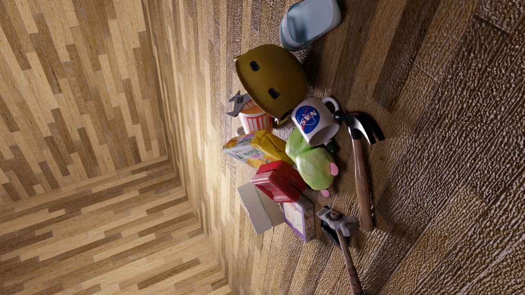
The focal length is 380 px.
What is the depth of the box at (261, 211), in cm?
145.1
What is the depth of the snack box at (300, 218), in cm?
129.0
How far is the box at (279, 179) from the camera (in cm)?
121.2
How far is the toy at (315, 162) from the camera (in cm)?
104.1
